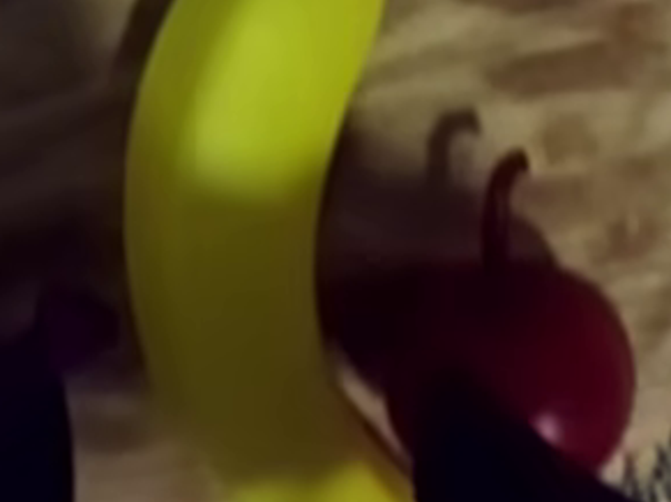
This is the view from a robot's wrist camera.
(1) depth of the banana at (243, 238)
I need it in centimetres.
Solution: 14.2 centimetres
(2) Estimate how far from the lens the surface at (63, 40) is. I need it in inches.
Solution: 6.2 inches
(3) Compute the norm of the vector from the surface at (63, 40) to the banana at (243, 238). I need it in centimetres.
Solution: 5.5 centimetres
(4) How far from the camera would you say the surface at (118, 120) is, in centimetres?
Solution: 16.6 centimetres
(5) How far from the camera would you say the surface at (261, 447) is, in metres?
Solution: 0.157 metres
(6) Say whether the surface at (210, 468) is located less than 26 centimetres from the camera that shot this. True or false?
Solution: True
